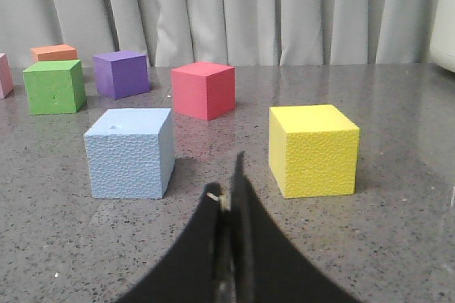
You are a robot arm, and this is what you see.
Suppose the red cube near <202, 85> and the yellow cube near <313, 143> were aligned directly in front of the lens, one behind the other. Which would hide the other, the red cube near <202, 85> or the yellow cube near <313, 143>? the yellow cube
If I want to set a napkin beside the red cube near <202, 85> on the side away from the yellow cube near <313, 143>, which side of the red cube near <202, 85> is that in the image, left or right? left
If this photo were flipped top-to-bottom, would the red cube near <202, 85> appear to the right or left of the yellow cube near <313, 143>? left
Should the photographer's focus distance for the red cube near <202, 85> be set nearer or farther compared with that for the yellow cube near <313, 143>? farther
